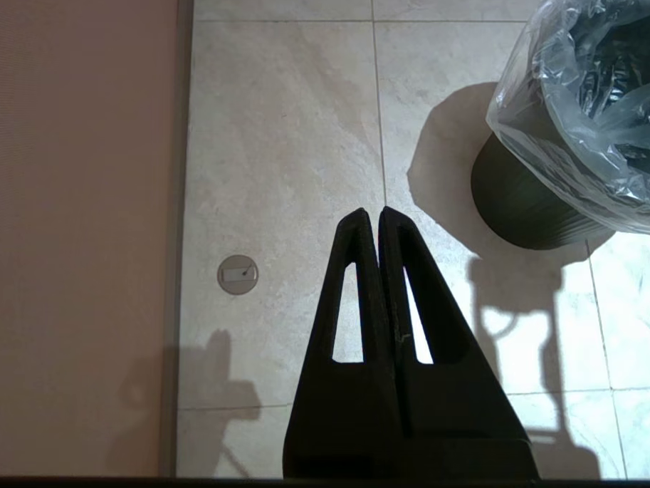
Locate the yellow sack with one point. no yellow sack in view
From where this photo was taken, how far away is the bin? approximately 581 millimeters
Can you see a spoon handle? nope
